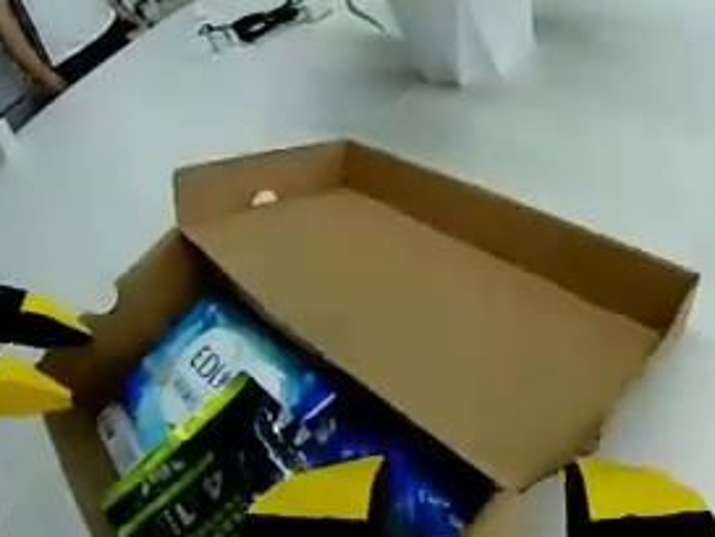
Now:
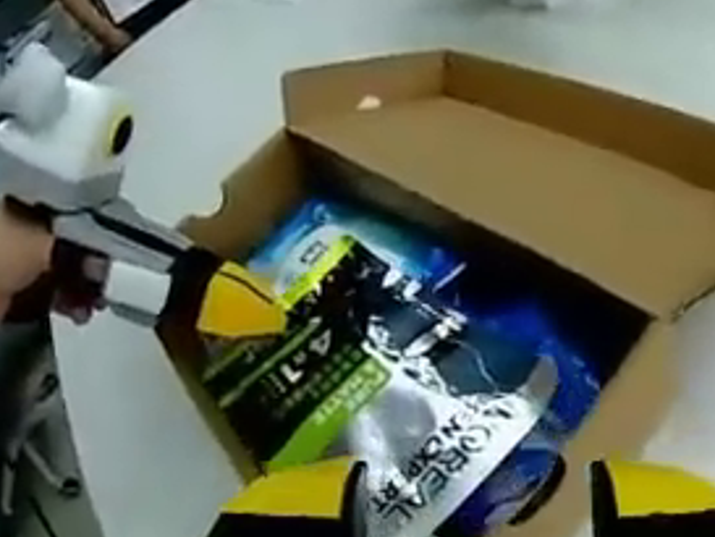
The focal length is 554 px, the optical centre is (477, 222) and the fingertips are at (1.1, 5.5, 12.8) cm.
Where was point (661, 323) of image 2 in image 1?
[508, 493]
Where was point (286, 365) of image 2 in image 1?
[180, 504]
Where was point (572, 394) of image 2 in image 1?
out of view
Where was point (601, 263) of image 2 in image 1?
[466, 413]
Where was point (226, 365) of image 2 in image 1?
[124, 494]
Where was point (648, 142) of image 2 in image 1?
[544, 257]
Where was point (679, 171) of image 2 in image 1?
[575, 288]
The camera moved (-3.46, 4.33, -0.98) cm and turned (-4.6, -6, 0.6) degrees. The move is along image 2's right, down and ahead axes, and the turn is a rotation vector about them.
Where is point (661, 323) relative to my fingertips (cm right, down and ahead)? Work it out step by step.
In image 1: (508, 493)
Lens distortion: too large to triangulate
Depth by eye ≈ 18.8 cm
Right of the camera ≈ 6.6 cm
Down from the camera ≈ 3.6 cm
Offset = (right, down, depth) - fingertips = (6.6, 3.6, 18.8) - (1.1, 5.5, 12.8) = (5.5, -1.9, 6.0) cm
If I closed now, would that point be between the fingertips? no
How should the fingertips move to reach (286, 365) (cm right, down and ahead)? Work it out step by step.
In image 1: (180, 504)
Lens distortion: too large to triangulate
Depth by eye ≈ 25.5 cm
Right of the camera ≈ -9.4 cm
Down from the camera ≈ 7.1 cm
Offset = (right, down, depth) - fingertips = (-9.4, 7.1, 25.5) - (1.1, 5.5, 12.8) = (-10.5, 1.6, 12.7) cm
If I closed now, would that point be between the fingertips? no
